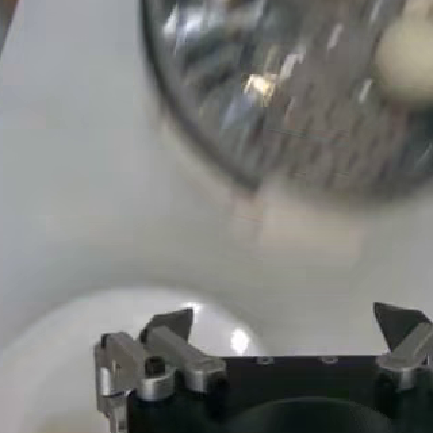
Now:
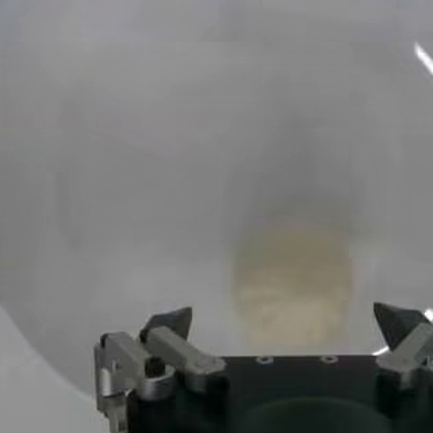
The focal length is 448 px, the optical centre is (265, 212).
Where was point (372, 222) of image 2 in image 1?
out of view
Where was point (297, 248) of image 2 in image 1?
out of view
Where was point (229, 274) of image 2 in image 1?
out of view
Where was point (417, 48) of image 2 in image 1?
hidden
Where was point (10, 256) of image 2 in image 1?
out of view
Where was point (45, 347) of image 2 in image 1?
out of view
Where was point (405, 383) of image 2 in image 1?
on the gripper
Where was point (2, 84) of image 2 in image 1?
out of view
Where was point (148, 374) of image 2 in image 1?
on the gripper
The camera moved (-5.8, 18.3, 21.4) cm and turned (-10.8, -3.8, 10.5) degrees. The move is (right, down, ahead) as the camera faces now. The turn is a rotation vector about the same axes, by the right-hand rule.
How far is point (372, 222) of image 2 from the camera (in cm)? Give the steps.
In image 1: out of view, so can't triangulate
Depth ≈ 30.6 cm
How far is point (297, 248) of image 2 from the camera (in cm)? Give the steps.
In image 1: out of view, so can't triangulate
Depth ≈ 29.6 cm
